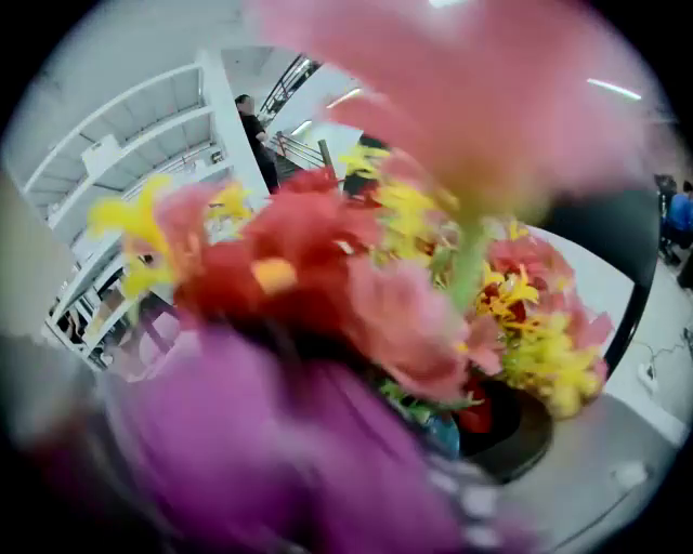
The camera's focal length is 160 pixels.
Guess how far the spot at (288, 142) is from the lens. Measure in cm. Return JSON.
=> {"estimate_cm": 409.8}
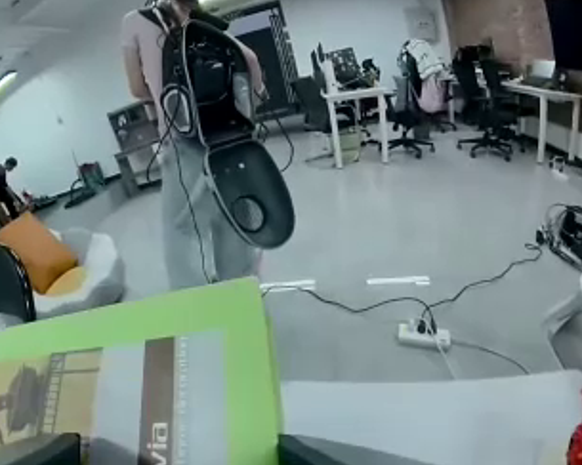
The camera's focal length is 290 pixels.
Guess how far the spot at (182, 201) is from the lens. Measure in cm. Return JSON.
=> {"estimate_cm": 113.7}
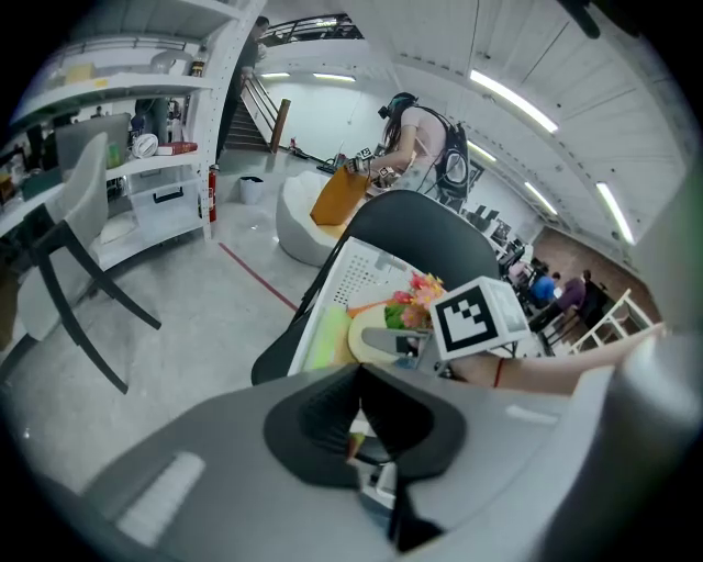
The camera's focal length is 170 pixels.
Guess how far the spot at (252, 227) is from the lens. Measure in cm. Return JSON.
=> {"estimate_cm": 126.8}
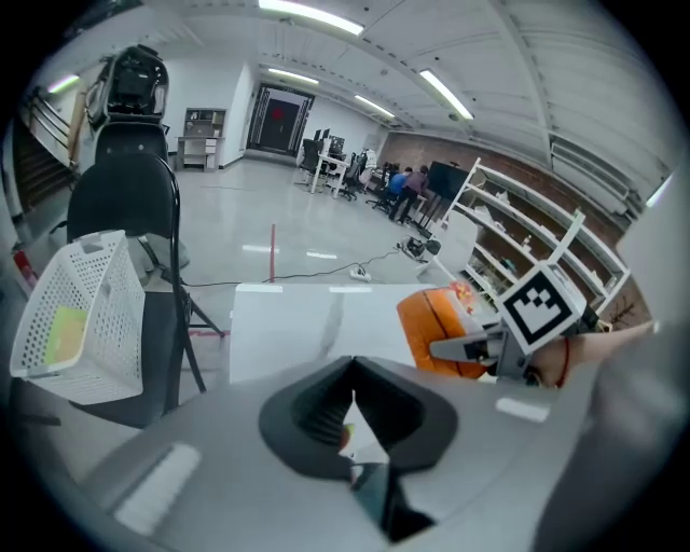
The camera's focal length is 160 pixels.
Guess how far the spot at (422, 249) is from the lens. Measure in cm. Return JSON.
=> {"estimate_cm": 239.3}
